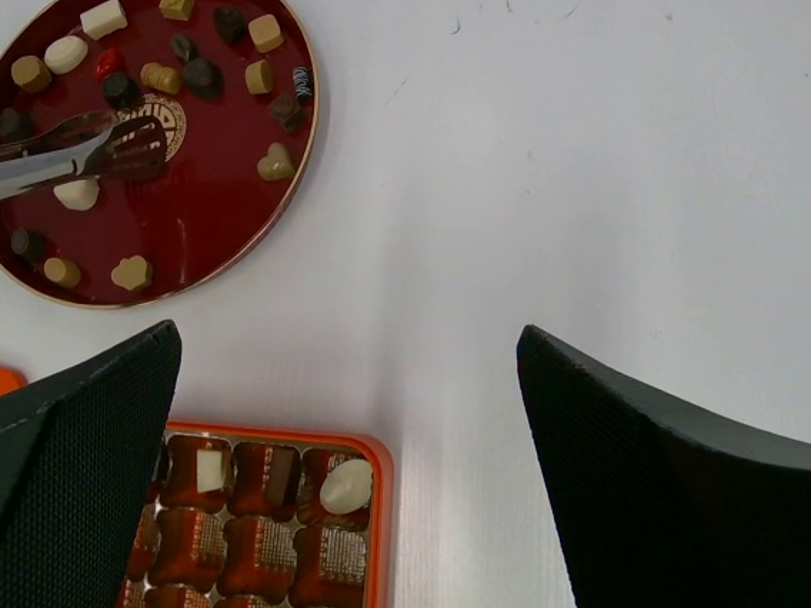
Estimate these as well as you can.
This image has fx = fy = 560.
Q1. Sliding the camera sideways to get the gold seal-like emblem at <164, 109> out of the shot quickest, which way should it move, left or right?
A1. right

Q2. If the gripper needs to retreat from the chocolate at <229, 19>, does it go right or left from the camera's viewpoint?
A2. right

